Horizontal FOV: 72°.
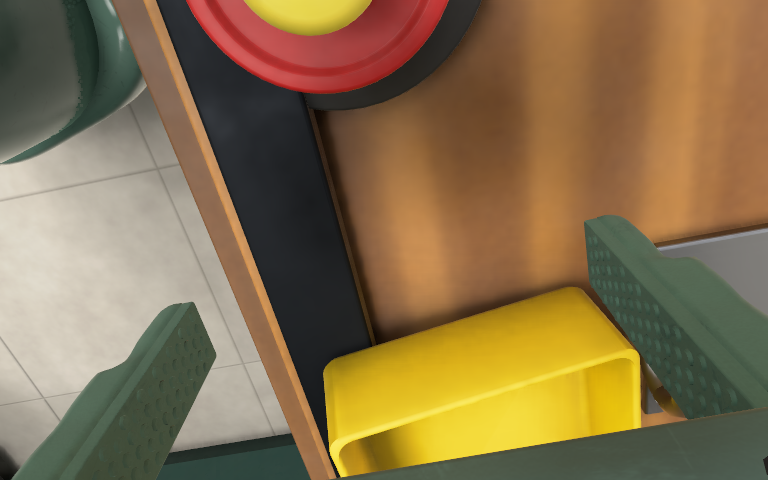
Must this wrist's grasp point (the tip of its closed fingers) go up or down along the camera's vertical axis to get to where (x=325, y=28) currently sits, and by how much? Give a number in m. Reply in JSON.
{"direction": "up", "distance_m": 0.061}

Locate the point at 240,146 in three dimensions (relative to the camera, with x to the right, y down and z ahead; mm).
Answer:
(-54, -35, 202)

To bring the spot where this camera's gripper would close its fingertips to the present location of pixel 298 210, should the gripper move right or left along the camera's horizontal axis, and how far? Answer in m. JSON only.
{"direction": "left", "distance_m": 0.036}

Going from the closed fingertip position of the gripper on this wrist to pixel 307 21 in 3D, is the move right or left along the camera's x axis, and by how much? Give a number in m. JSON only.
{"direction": "left", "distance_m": 0.018}

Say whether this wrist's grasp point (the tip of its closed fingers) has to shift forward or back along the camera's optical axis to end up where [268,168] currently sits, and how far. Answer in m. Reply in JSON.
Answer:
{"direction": "forward", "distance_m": 0.054}

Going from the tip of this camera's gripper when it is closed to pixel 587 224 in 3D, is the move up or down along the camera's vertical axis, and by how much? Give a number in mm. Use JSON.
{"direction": "up", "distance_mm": 19}

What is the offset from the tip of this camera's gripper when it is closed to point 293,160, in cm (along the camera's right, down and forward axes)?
(-3.6, -4.5, 5.3)

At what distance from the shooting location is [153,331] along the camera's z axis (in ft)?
0.458

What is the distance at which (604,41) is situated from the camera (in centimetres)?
20.1

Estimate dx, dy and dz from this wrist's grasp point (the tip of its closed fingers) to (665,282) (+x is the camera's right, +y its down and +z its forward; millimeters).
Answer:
(55, -6, -46)

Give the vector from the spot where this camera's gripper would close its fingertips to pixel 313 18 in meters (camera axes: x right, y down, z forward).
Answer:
(-0.017, -0.062, -0.038)

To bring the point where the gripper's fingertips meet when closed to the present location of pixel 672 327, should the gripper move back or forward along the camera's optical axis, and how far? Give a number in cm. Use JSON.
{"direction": "back", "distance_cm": 5.5}

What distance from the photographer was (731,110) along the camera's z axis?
0.706 feet

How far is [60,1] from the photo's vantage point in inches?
29.02

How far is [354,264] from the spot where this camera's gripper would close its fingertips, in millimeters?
93

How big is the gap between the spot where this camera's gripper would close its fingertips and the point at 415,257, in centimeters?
9.5

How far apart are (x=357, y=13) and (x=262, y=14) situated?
20mm

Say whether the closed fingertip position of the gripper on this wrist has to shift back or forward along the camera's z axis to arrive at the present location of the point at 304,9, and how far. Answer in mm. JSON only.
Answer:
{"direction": "back", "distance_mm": 38}
